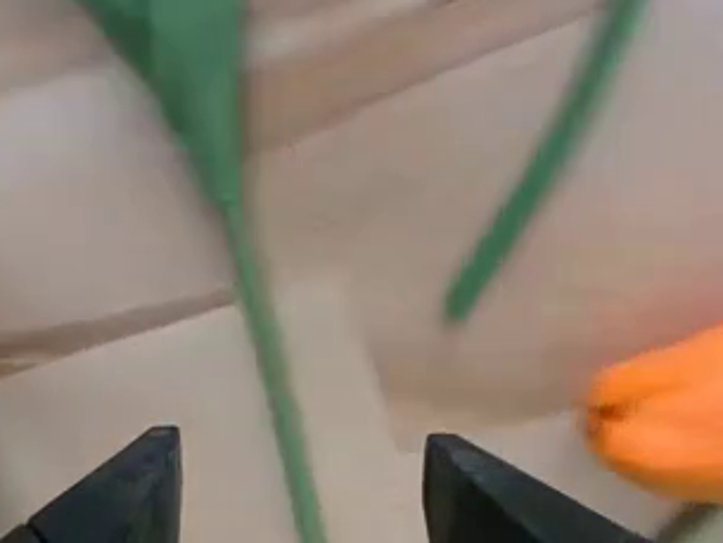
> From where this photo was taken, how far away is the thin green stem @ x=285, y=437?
16.7 centimetres
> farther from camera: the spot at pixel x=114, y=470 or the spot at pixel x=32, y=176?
The spot at pixel x=32, y=176
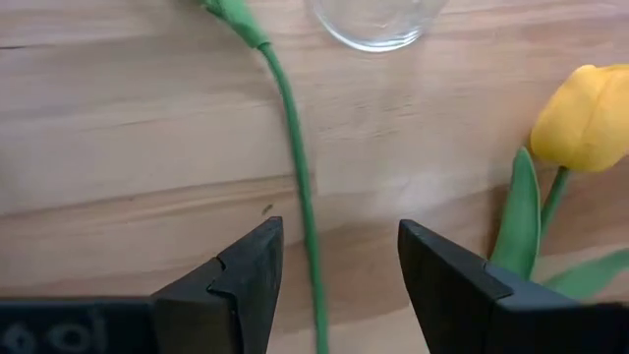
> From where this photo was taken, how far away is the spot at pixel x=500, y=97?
15.5 centimetres
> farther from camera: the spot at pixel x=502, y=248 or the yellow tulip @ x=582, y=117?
The spot at pixel x=502, y=248
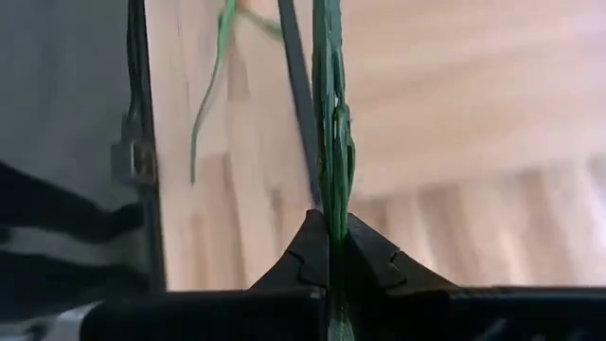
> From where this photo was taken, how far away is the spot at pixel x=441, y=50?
25.7 centimetres
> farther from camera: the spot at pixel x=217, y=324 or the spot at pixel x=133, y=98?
The spot at pixel x=133, y=98
